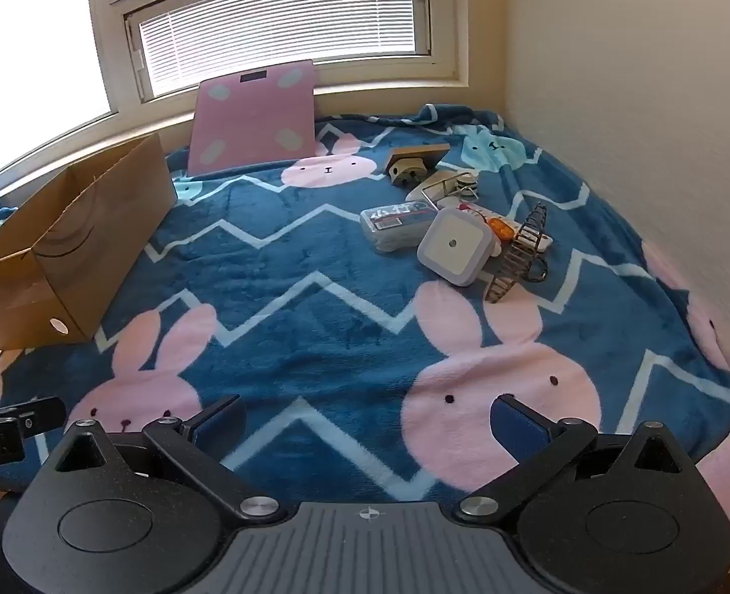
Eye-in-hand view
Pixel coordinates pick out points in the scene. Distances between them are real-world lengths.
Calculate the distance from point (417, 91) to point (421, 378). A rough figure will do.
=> Looks like 64 centimeters.
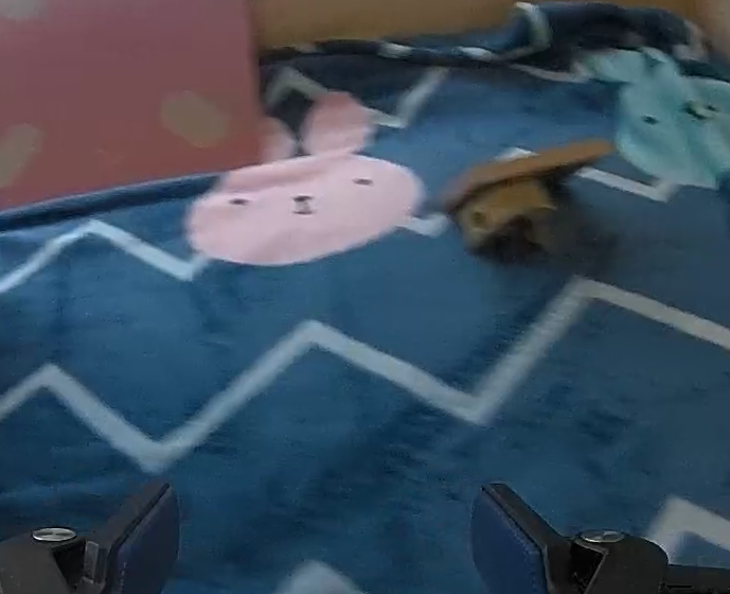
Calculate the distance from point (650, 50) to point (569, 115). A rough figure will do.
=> Looks like 11 centimeters.
